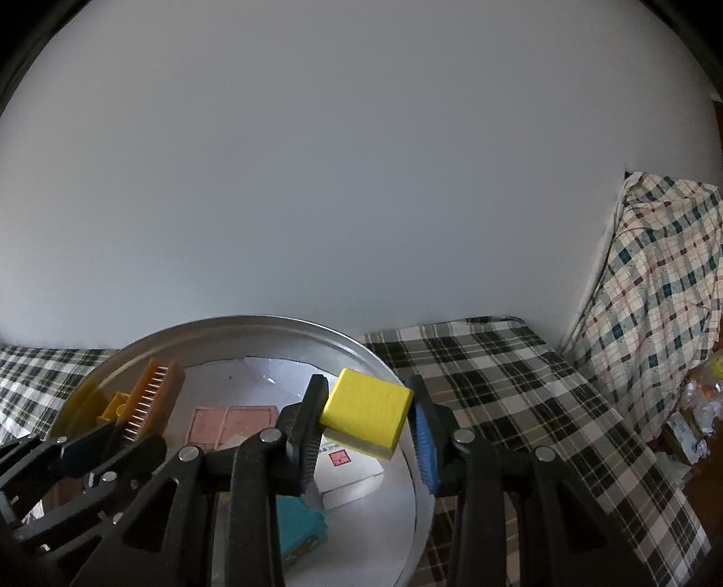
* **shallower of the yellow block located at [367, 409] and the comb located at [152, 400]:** yellow block
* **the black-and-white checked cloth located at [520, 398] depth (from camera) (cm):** 23.7
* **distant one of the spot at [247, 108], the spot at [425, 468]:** spot at [247, 108]
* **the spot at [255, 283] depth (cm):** 28.5
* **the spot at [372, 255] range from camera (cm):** 29.7
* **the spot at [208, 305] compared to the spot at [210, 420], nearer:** spot at [210, 420]
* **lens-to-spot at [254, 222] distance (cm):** 25.6
